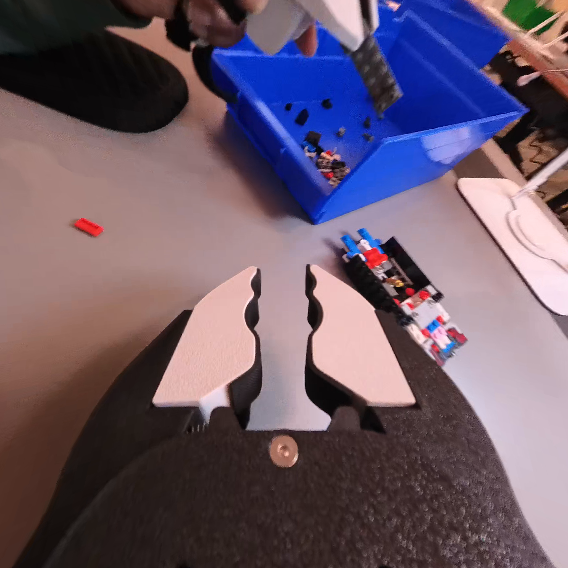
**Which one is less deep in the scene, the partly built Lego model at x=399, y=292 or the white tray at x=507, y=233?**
Comparing how far the partly built Lego model at x=399, y=292 and the white tray at x=507, y=233 are from the camera, the nearer is the partly built Lego model.

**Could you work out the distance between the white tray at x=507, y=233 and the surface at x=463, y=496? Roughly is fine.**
Taking depth into account, the white tray at x=507, y=233 and the surface at x=463, y=496 are 0.42 metres apart.

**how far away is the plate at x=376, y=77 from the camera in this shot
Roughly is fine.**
The plate at x=376, y=77 sits 0.16 metres from the camera.

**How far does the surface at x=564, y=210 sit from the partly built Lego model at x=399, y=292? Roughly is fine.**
The distance from the partly built Lego model at x=399, y=292 to the surface at x=564, y=210 is 3.10 metres.

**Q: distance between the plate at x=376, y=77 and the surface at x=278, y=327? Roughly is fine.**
A string stretched from the plate at x=376, y=77 to the surface at x=278, y=327 would measure 0.18 metres.

